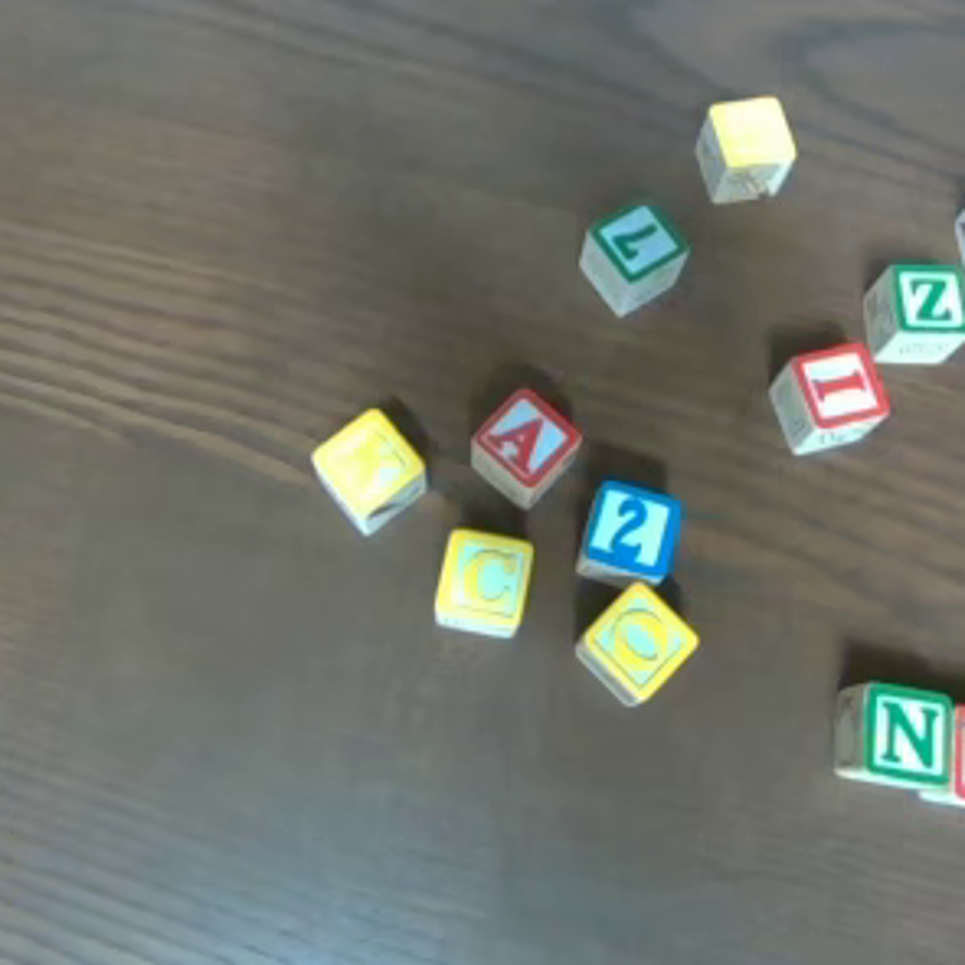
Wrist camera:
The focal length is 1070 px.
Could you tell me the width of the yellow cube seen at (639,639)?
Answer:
32 millimeters
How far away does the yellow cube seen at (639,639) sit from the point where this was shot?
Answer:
362 millimeters
